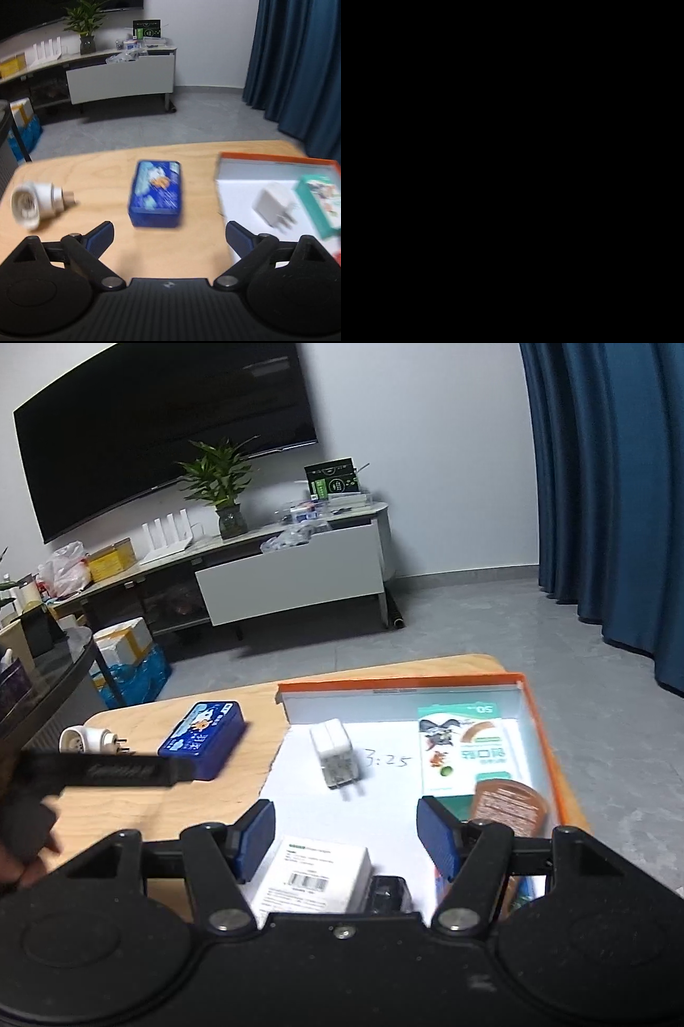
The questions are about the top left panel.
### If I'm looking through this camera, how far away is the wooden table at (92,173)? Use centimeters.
~28.4 cm

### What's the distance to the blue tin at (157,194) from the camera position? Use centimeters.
~21.7 cm

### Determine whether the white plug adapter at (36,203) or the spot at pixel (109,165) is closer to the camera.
The white plug adapter at (36,203)

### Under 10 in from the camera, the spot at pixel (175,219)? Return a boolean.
True

